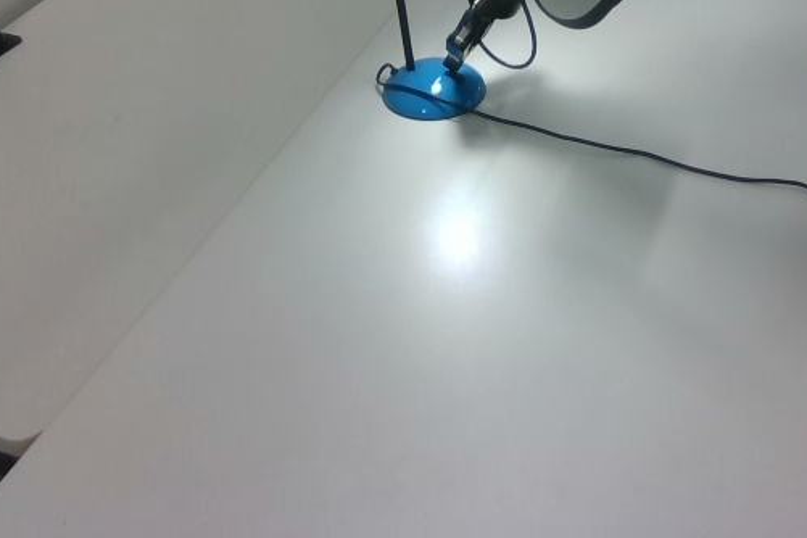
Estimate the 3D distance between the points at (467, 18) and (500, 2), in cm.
5.0
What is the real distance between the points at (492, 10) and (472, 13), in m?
0.026
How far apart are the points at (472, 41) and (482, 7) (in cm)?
7.3
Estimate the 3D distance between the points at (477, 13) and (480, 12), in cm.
0.5
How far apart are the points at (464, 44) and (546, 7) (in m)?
0.194
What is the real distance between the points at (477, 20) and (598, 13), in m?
0.218
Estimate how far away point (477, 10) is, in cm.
118.9
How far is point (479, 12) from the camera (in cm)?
118.9
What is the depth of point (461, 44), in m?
1.201
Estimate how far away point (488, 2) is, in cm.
117.6
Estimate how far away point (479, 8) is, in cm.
118.6
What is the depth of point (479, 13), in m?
1.191
